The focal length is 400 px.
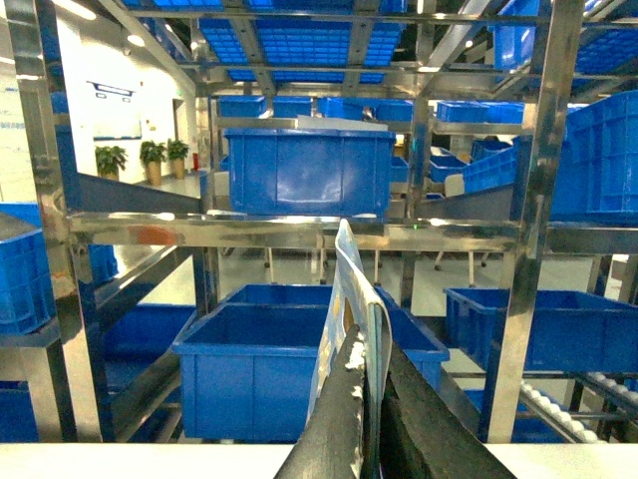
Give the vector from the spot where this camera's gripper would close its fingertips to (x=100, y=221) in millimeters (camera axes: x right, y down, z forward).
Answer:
(-317, -58, 441)

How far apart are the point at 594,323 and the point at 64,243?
120.3 centimetres

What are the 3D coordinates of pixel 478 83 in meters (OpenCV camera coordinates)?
(0.421, -0.461, 1.124)

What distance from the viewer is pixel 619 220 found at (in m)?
0.55

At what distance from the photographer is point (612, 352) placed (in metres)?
1.07

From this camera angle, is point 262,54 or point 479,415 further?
point 262,54

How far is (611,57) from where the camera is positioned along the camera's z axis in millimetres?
935

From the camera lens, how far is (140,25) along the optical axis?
762 mm

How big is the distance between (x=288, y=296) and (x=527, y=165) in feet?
3.08

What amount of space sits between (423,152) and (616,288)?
2.836 ft

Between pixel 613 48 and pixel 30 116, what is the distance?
1127 millimetres

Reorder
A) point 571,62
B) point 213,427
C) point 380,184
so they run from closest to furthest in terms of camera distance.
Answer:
point 571,62
point 213,427
point 380,184

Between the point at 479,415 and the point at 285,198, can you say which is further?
the point at 285,198

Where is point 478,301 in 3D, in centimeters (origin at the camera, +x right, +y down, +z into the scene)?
(47.7, 17.4, 127.6)

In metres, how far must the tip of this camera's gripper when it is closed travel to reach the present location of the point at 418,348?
0.74

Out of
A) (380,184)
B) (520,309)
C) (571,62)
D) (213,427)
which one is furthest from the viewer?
(380,184)

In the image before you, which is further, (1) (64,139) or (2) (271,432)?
(2) (271,432)

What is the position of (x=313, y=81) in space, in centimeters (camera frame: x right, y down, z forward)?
(-4.1, -47.0, 113.4)

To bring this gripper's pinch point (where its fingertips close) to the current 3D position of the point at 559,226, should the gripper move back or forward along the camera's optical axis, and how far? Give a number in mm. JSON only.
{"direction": "forward", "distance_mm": 438}

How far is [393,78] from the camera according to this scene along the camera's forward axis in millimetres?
1090

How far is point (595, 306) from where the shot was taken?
1258 millimetres

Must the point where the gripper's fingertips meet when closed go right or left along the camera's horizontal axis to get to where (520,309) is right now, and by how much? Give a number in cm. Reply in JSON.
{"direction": "right", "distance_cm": 26.4}

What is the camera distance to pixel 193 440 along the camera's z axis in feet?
2.67

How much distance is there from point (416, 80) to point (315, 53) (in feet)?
1.01

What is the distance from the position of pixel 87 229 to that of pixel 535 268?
24.15 inches

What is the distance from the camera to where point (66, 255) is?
54.9 centimetres

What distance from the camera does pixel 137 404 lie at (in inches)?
32.36
